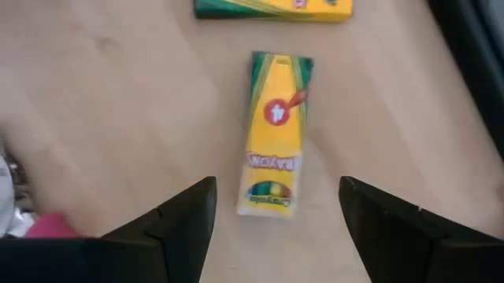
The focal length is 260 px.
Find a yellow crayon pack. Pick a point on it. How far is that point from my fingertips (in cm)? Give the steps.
Where the fingertips would meet: at (278, 186), depth ≈ 10.9 cm
Yellow crayon pack: at (280, 71), depth ≈ 14.6 cm
Forward = object depth − fingertip depth = 14.6 − 10.9 = 3.7 cm
Right of the fingertips ≈ 0.5 cm
Down from the fingertips ≈ -6.0 cm
Total distance = √(forward² + right² + down²) = √(3.7² + 0.5² + (-6.0)²) = 7.1 cm
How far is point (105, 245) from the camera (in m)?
0.039
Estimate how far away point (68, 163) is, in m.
0.146
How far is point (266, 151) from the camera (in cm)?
14.7
